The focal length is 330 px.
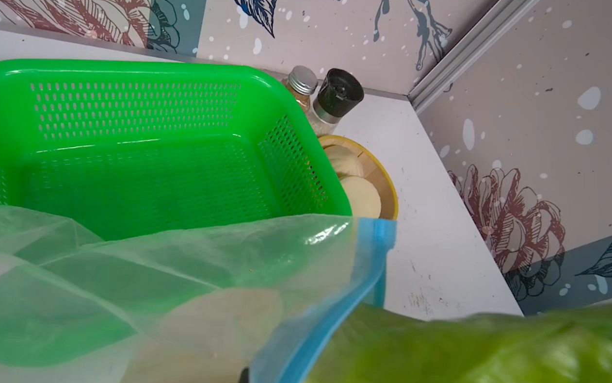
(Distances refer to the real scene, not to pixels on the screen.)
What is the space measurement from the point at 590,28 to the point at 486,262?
1.354 ft

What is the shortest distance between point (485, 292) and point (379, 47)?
50.1 centimetres

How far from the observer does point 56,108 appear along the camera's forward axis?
1.039 ft

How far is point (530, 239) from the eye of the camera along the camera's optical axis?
2.357 ft

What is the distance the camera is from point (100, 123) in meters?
0.359

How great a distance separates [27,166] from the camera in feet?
1.046

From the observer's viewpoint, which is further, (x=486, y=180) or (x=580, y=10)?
(x=486, y=180)

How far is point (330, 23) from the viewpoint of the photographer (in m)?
0.656

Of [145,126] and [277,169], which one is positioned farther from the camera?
[277,169]

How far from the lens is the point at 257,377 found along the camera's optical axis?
0.085 meters

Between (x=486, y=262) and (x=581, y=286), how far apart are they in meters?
0.148

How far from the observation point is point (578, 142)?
2.162ft

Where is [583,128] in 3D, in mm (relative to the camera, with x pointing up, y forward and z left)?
(101, 653, -470)

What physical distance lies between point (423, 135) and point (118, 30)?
2.142 ft

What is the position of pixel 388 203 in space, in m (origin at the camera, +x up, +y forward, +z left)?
(-0.017, 0.522, -0.118)

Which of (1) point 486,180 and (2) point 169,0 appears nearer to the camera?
(2) point 169,0

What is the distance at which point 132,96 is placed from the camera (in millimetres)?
360

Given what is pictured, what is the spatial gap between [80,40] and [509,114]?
816 mm

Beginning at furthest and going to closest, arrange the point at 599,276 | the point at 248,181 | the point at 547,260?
the point at 547,260
the point at 599,276
the point at 248,181

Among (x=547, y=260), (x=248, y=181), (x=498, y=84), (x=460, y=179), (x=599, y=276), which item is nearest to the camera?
(x=248, y=181)

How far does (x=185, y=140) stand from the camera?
446 mm

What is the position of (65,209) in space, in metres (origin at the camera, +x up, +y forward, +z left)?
(-0.019, 0.321, 0.265)

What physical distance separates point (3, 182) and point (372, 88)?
2.510ft
